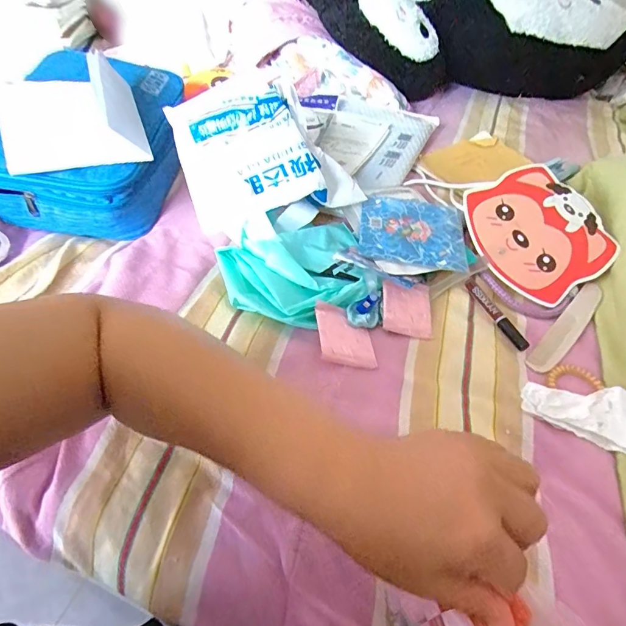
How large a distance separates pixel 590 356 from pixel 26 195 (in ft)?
2.138

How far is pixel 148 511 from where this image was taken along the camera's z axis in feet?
1.012

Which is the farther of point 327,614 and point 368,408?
point 368,408

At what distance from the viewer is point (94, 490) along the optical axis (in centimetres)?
31.9

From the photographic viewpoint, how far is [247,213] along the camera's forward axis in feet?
1.523

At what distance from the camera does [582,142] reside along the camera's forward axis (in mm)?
805

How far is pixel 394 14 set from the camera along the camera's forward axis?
733mm

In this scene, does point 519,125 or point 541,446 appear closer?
point 541,446

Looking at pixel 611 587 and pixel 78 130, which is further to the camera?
pixel 78 130

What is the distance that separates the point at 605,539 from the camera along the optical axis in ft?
1.048

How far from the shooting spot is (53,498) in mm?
319

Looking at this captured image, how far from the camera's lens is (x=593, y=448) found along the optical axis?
369mm

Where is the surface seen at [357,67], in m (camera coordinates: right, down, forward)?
(0.080, -0.440, 0.758)

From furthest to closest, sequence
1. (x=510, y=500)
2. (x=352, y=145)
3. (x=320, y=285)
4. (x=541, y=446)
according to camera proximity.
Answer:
(x=352, y=145)
(x=320, y=285)
(x=541, y=446)
(x=510, y=500)

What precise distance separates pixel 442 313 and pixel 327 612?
11.83 inches

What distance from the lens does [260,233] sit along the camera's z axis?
18.22 inches

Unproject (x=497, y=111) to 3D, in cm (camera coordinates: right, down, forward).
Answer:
(37.7, -41.2, 86.5)

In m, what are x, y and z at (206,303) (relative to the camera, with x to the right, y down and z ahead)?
(-0.111, -0.010, 0.442)

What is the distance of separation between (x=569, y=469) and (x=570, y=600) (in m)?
0.107

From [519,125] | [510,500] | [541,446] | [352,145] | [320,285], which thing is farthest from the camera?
[519,125]

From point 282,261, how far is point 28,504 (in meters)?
0.304

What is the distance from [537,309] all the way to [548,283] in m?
0.039

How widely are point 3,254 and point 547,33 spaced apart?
3.240 ft
